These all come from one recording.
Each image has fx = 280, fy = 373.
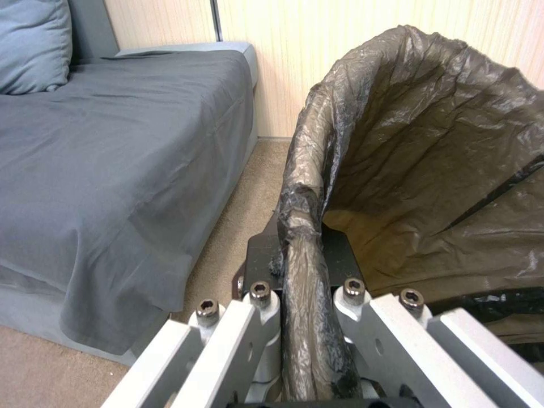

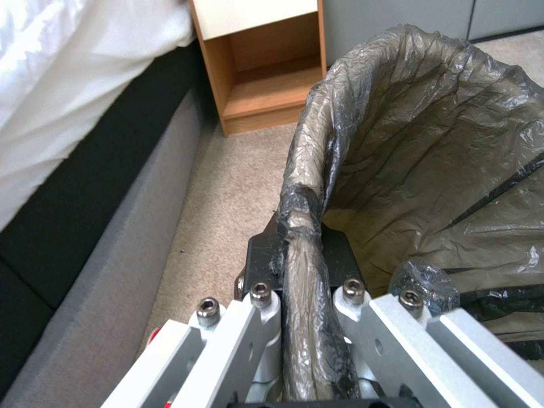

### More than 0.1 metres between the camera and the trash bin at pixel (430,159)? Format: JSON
{"estimate": true}

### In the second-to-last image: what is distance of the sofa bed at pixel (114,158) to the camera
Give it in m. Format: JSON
{"estimate_m": 0.469}

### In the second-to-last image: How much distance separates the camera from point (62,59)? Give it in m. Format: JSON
{"estimate_m": 0.840}

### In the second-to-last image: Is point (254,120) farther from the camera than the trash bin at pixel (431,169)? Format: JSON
{"estimate": true}

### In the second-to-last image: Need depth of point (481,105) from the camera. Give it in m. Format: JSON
{"estimate_m": 0.170}

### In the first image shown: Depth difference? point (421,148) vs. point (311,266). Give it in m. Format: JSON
{"estimate_m": 0.088}

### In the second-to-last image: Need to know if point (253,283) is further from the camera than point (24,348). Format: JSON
{"estimate": false}

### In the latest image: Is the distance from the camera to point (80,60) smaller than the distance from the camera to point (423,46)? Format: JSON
{"estimate": false}

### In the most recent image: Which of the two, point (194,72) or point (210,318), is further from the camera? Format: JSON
{"estimate": "point (194,72)"}

